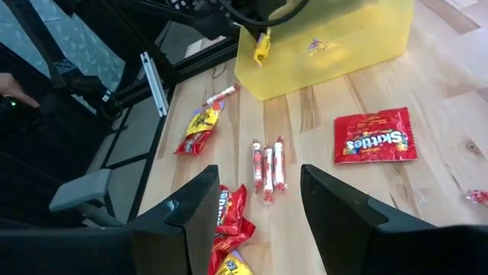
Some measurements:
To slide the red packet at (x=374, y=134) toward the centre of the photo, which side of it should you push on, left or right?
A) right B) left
A
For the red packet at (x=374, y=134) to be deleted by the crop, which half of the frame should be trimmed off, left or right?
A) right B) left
A
